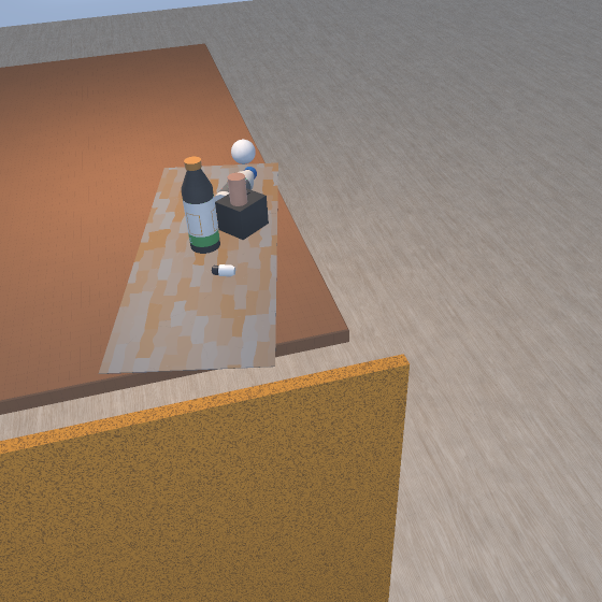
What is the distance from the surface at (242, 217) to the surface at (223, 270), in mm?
134 millimeters

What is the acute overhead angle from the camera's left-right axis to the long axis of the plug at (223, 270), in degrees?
8°

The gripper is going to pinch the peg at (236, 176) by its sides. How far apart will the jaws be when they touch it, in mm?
33 millimeters

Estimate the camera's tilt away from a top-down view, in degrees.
52°

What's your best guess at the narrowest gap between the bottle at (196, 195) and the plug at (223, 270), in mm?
66 millimeters

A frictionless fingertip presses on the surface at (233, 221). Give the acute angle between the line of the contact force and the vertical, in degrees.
90°

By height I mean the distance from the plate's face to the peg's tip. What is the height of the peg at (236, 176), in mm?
54 millimeters

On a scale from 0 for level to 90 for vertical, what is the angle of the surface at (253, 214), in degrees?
90°

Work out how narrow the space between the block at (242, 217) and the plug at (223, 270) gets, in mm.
107 millimeters

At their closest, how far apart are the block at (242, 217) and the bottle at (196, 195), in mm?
27 millimeters

